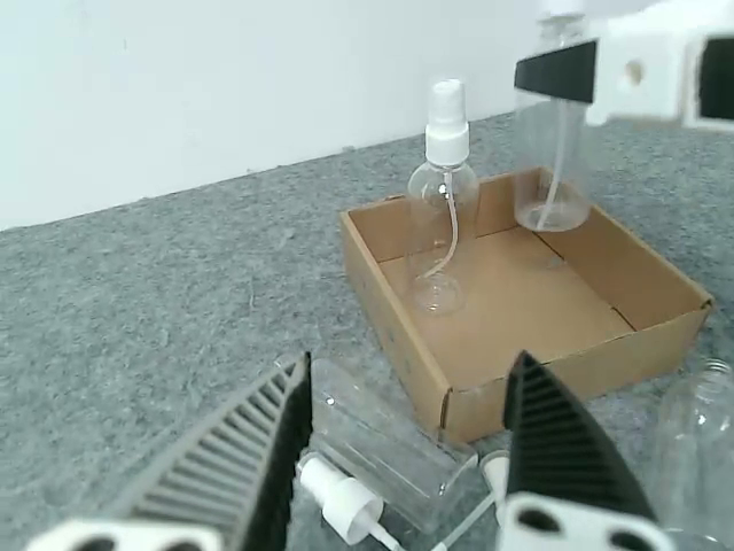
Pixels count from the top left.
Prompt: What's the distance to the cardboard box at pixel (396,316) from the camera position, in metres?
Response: 0.244 metres or so.

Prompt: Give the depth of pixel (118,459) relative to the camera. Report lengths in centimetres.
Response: Approximately 24.9 centimetres.

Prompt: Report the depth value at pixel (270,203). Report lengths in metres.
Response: 0.391 metres.

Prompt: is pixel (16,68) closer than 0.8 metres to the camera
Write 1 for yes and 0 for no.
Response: 1

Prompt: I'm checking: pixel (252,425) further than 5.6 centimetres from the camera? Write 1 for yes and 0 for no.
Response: 1

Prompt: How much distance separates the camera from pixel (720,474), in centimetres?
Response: 22.2 centimetres from the camera.

